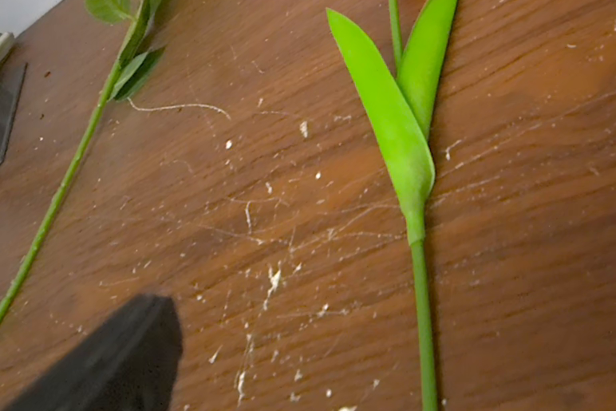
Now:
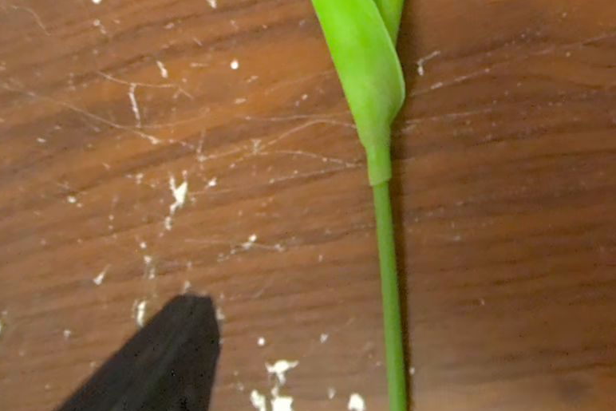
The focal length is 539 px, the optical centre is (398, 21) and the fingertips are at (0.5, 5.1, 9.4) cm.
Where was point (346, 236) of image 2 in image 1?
[393, 294]
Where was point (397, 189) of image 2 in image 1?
[431, 249]
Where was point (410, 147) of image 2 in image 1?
[441, 215]
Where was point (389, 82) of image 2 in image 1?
[421, 163]
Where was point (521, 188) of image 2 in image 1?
[524, 234]
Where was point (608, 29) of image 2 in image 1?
[581, 101]
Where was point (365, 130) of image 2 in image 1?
[404, 202]
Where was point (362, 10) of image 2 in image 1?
[401, 114]
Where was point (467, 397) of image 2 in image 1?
out of view
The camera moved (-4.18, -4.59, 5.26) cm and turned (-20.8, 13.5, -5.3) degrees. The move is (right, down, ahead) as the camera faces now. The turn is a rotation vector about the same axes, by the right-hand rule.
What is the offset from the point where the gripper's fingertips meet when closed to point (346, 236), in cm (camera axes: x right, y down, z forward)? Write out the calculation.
Match in image 1: (393, 294)
Lens distortion: small
Without the rotation = (393, 294) rotated by (20.8, -13.5, 5.3) degrees = (254, 76)
Parallax in y = 76 − 236 = -160 px
Pixels from centre = 76 − 21 = 55 px
Depth = (focal length × move down − pixels from centre × move ahead) ÷ parallax = (539 × (-4.59) − 55 × 5.26) ÷ (-160) = (-2474.01 − 289.3) ÷ (-160) = -2763.31 ÷ (-160) = 17.3 cm
Right of the camera ≈ -1.7 cm
Down from the camera ≈ 6.4 cm
From the fingertips = (right, down, depth) − fingertips = (-1.7, 6.4, 17.3) − (0.5, 5.1, 9.4) = (-2.2, 1.3, 7.9) cm
Between the fingers? no
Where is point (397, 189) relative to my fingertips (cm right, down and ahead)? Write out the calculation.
Match in image 1: (431, 249)
Lens distortion: small
Without the rotation = (431, 249) rotated by (20.8, -13.5, 5.3) degrees = (293, 39)
Parallax in y = 39 − 189 = -150 px
Pixels from centre = 39 − 21 = 18 px
Depth = (focal length × move down − pixels from centre × move ahead) ÷ parallax = (539 × (-4.59) − 18 × 5.26) ÷ (-150) = (-2474.01 − 94.68) ÷ (-150) = -2568.69 ÷ (-150) = 17.1 cm
Right of the camera ≈ 0.0 cm
Down from the camera ≈ 5.0 cm
From the fingertips = (right, down, depth) − fingertips = (0.0, 5.0, 17.1) − (0.5, 5.1, 9.4) = (-0.5, -0.1, 7.7) cm
Between the fingers? no
